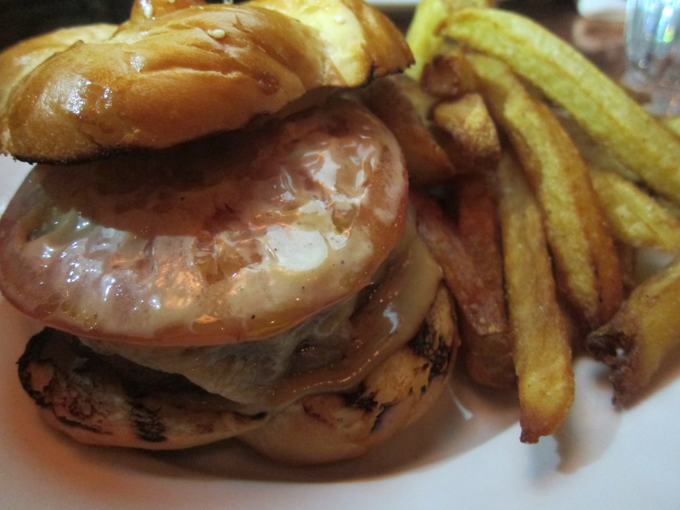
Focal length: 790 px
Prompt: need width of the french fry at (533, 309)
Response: ~1.2 cm

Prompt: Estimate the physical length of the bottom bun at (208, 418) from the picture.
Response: ~9.6 cm

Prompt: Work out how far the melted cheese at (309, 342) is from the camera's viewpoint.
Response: ~18.7 cm

